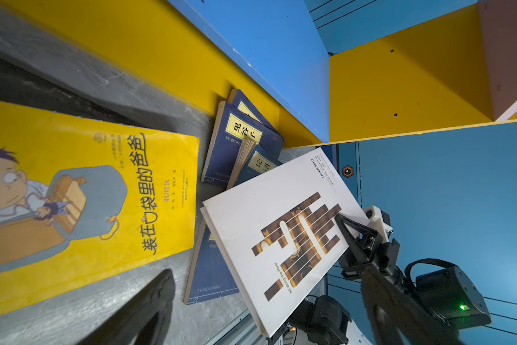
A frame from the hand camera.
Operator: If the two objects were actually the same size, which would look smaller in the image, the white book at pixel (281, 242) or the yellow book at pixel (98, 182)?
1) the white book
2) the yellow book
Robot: 1
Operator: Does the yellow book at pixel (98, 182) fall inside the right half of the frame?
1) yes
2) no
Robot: 2
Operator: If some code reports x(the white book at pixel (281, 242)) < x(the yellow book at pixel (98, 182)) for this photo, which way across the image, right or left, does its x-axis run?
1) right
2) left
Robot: 2
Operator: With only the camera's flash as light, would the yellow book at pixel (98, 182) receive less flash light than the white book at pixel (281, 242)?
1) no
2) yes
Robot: 1
